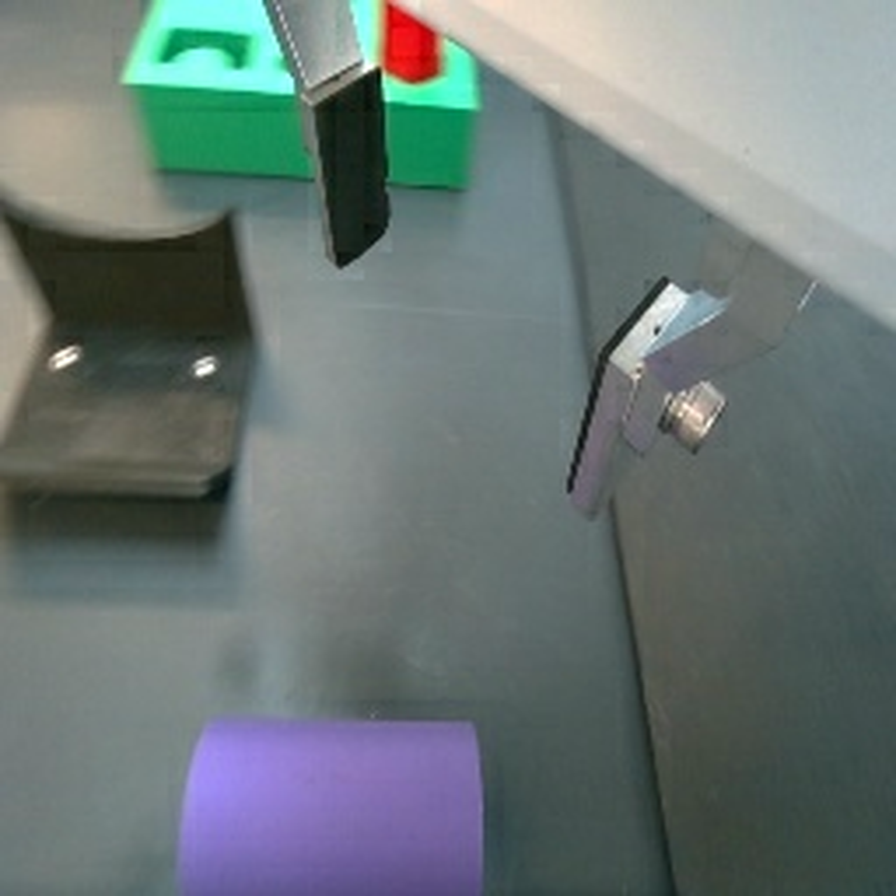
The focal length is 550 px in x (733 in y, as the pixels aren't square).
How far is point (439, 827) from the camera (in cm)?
18.3
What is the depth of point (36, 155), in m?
0.39
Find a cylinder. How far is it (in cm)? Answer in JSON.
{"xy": [334, 806], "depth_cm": 18.2}
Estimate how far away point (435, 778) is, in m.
0.19
